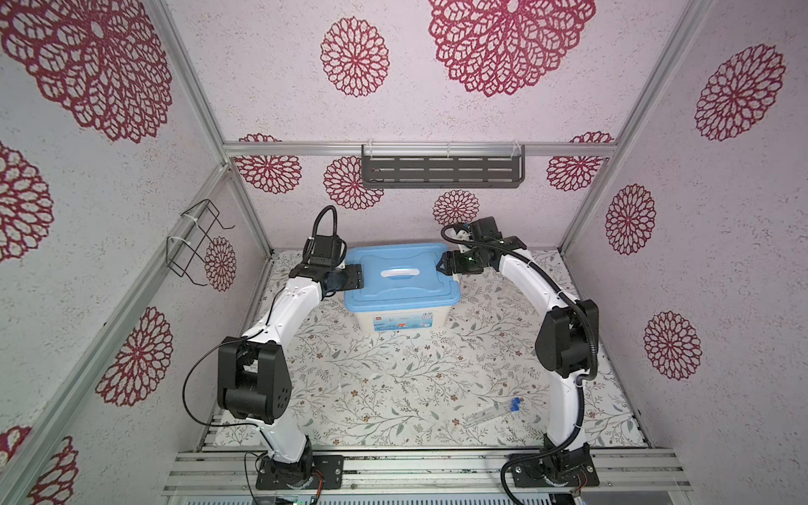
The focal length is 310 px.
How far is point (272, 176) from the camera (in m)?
1.03
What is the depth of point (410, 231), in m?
1.23
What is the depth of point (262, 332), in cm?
49.8
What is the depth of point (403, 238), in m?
1.25
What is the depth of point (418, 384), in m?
0.90
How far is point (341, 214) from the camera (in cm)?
115.8
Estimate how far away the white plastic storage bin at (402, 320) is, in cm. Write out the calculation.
Physical size ≈ 27.1 cm
Edge pixels: (357, 323), (446, 317)
Size in pixels = sqrt((446 - 357)^2 + (323 - 317)^2) = 89 px
Distance from the camera = focal length * physical size / size in pixels = 310 * 27.1 / 89 = 94.4 cm
